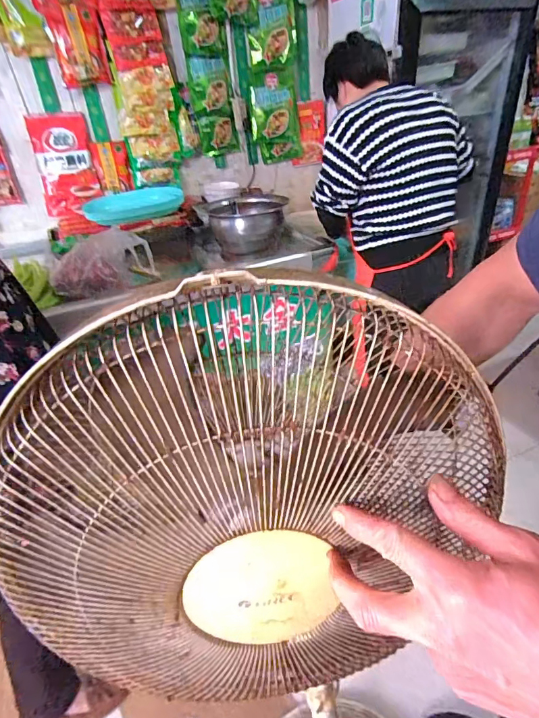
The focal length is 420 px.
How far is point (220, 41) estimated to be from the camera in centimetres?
148.1

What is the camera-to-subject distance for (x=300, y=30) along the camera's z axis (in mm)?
1537

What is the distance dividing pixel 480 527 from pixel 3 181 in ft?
5.66

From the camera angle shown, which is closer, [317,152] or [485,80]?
[485,80]

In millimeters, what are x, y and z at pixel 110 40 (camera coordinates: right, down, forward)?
(-526, -1058, 1363)

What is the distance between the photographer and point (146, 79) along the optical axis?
143.5 centimetres

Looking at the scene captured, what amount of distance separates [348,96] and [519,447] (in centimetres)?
139.8

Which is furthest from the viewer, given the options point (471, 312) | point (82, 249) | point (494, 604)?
point (82, 249)

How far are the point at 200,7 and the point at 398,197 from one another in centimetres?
98.9

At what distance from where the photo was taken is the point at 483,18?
1.33 metres

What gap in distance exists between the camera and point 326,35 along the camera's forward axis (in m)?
1.58

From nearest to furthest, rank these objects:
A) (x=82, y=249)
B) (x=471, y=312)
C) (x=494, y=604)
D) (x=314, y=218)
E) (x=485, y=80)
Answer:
(x=494, y=604), (x=471, y=312), (x=82, y=249), (x=485, y=80), (x=314, y=218)

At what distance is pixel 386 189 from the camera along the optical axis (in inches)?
46.01

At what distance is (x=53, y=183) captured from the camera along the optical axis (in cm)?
148.7

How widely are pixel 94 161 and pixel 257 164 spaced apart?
65.4cm

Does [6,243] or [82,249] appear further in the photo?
[6,243]

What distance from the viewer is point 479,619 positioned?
0.22 meters

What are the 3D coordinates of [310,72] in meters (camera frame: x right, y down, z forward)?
(0.164, -1.147, 1.643)

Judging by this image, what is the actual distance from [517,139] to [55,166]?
6.368 feet

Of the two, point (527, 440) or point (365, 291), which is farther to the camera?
point (527, 440)

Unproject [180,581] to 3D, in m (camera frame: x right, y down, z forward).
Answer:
(-0.063, 0.159, 0.309)

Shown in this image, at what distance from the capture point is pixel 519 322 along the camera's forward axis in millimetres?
405

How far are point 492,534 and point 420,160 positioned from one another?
1.13 m
